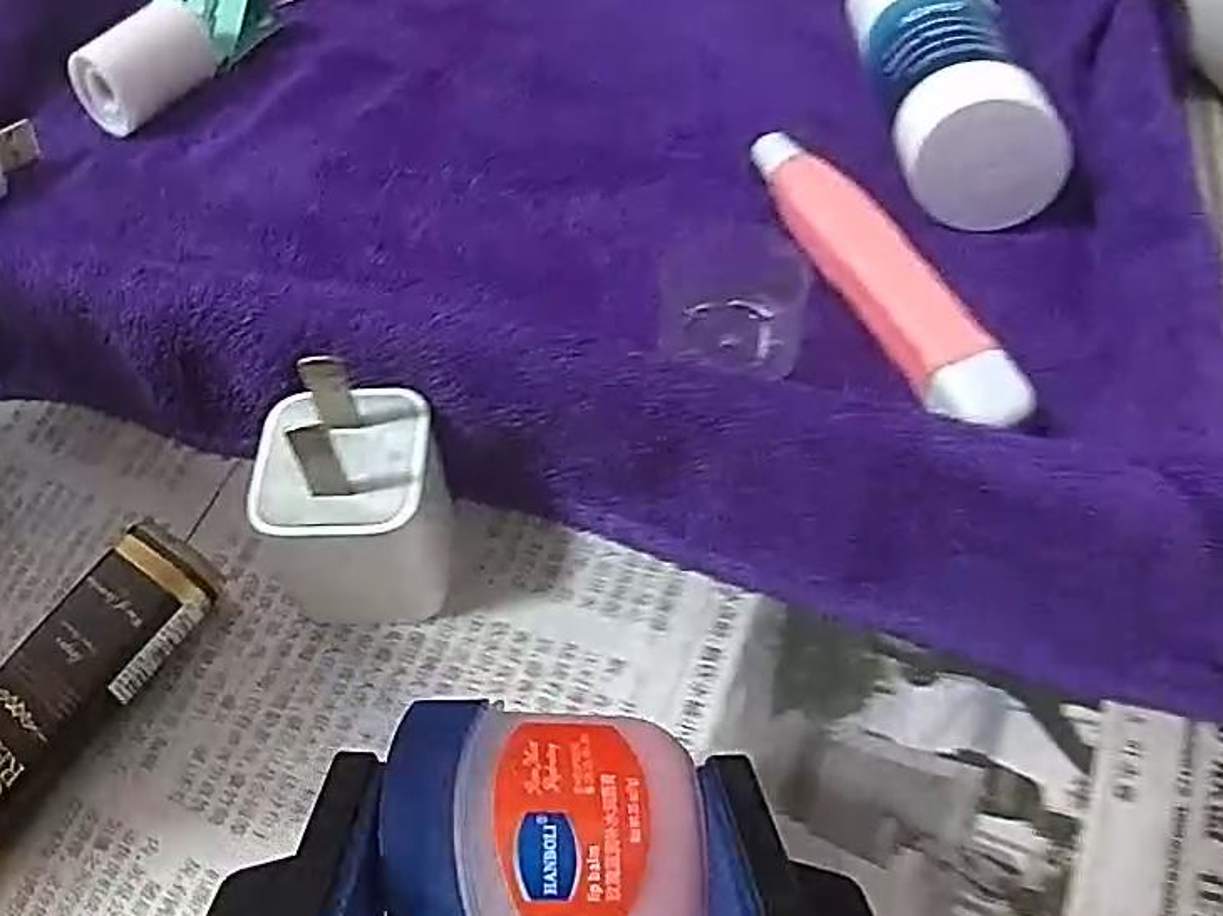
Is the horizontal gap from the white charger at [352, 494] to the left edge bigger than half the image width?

no

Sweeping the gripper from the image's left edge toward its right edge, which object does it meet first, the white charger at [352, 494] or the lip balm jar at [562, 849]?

the white charger

